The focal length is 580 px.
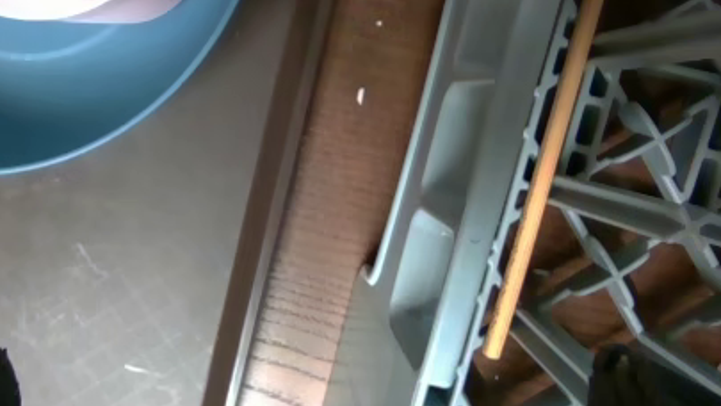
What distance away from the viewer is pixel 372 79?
0.24 m

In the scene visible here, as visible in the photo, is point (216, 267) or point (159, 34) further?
point (216, 267)

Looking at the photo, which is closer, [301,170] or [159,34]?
[159,34]

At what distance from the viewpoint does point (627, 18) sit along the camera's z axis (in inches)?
9.39

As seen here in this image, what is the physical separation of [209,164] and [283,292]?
0.06 meters

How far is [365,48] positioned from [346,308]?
0.11m

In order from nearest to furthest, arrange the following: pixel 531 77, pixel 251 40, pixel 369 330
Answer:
pixel 531 77 < pixel 369 330 < pixel 251 40

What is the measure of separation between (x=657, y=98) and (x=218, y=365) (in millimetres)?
209

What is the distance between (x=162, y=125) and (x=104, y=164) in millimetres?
30

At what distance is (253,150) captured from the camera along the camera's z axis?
0.23 meters

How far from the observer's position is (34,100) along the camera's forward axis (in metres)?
0.21

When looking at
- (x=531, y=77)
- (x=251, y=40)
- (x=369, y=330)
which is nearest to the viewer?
(x=531, y=77)

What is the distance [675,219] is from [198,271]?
0.17m

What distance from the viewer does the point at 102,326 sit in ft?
0.78

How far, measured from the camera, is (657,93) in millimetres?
238

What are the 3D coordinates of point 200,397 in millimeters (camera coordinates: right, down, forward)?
(-70, 85, 248)

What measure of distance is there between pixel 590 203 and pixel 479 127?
2.31 inches

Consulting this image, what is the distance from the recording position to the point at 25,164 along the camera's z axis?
178 mm

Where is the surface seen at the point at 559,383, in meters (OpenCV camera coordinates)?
(0.075, 0.069, 0.233)

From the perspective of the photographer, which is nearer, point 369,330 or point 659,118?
point 369,330

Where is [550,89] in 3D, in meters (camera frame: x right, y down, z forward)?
(0.070, -0.043, 0.225)

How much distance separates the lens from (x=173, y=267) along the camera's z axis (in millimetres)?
238

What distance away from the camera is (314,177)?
239 mm
